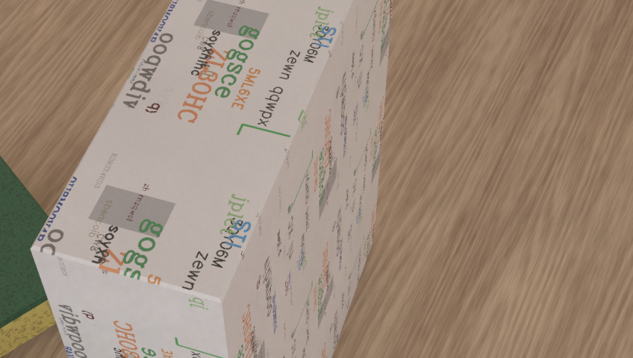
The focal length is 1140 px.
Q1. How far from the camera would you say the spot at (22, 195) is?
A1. 20.1 inches.

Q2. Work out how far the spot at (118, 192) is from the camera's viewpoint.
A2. 11.6 inches.

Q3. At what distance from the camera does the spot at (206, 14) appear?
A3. 13.1 inches.

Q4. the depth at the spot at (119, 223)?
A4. 11.4 inches.

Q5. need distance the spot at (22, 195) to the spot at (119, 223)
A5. 9.3 inches.

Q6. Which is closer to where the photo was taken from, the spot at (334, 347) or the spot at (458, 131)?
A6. The spot at (334, 347).

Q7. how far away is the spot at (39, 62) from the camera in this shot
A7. 23.4 inches.

